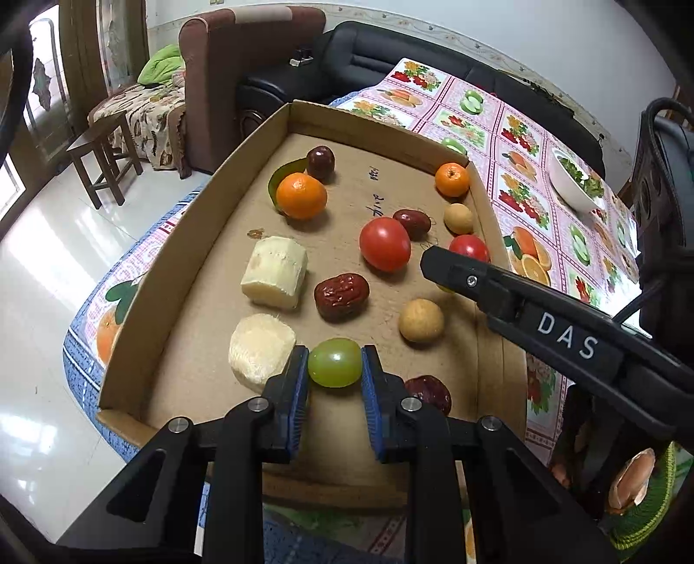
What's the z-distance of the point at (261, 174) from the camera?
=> The depth is 20.9 cm.
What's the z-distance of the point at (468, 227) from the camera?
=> The depth is 20.5 cm.
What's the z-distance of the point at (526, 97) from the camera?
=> The depth is 89.6 cm.
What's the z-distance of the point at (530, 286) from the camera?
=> The depth is 7.2 cm.
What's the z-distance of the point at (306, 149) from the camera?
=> The depth is 23.9 cm.
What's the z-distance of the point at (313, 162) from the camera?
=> The depth is 19.9 cm.
